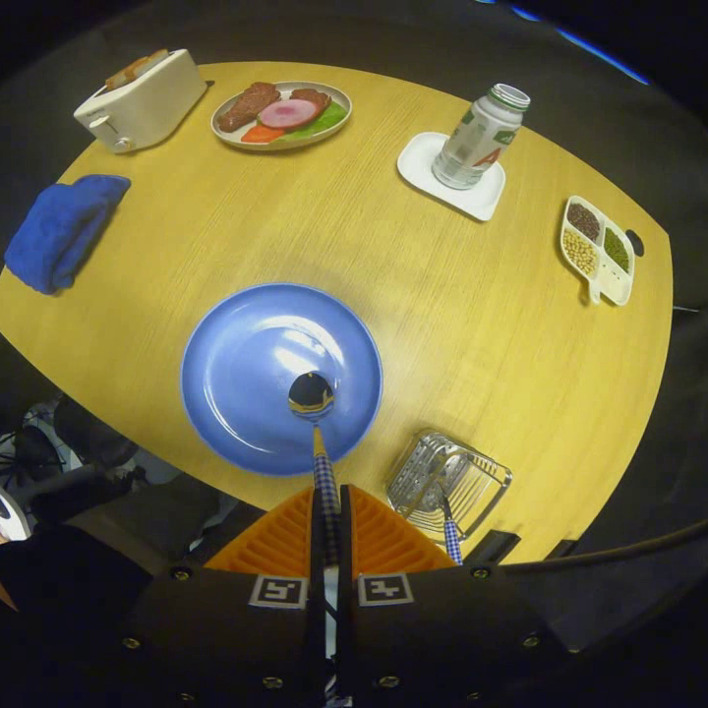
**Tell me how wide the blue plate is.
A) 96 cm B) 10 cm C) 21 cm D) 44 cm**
C

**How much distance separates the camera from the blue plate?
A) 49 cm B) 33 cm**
B

